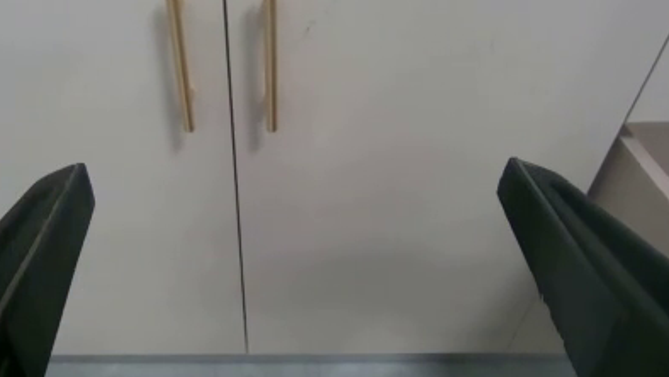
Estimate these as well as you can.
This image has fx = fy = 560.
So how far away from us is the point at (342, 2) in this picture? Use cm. 48.9 centimetres
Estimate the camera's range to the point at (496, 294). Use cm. 80.0 centimetres
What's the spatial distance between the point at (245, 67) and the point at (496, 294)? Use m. 0.488 metres
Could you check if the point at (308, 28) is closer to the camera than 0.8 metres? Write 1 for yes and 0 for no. 1
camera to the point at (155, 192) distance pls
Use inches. 24.0 inches
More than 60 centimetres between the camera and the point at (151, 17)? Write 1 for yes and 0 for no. 0
